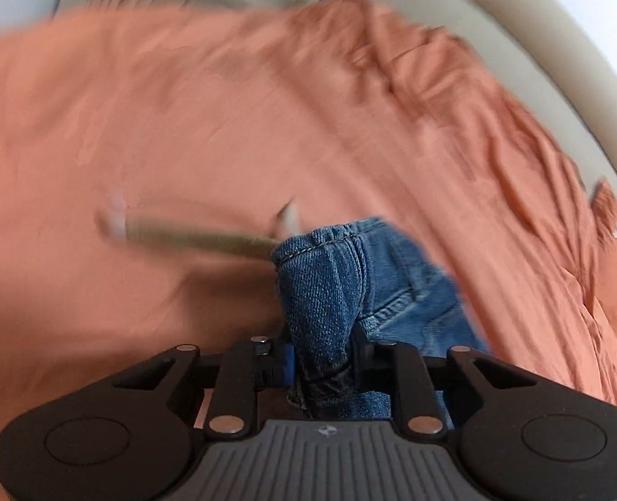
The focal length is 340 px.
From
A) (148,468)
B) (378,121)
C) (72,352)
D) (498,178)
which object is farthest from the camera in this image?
(498,178)

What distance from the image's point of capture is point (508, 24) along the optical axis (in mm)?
704

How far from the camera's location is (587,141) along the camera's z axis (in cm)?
77.5

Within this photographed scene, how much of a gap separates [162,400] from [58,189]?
0.151 meters

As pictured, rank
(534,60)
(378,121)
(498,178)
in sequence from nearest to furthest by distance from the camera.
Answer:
(378,121), (498,178), (534,60)

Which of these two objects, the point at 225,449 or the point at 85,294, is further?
the point at 85,294

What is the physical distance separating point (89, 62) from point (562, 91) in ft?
3.856

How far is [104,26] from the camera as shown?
0.228 meters

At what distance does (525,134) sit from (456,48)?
26.4cm

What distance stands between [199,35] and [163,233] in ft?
0.914

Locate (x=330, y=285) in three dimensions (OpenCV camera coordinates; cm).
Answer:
(0.8, 1.3, 12.2)

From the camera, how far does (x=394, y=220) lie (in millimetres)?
299

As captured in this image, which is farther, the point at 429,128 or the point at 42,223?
the point at 429,128

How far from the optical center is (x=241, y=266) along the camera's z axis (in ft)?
0.591

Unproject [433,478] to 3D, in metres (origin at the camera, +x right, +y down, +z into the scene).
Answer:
(0.020, 0.038, 0.044)

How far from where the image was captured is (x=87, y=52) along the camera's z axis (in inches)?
7.94

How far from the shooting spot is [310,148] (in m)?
0.289

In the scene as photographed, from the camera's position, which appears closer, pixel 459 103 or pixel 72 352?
pixel 72 352

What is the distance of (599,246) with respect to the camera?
2.470 feet

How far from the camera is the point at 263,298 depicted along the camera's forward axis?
175mm

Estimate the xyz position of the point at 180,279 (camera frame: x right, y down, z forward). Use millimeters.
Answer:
(-64, 14, 158)

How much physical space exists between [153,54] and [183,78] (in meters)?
0.048

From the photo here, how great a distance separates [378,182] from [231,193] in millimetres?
165
